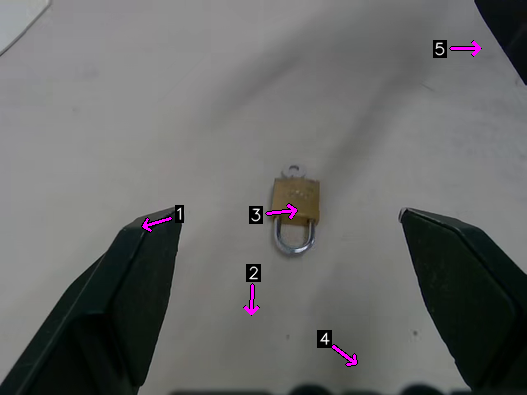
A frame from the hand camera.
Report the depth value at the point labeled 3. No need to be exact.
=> 0.15 m
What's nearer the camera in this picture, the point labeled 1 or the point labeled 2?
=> the point labeled 1
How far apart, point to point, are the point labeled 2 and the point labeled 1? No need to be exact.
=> 0.07 m
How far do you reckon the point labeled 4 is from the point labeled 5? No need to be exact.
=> 0.26 m
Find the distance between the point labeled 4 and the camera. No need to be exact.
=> 0.11 m
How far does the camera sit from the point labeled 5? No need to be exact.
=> 0.25 m
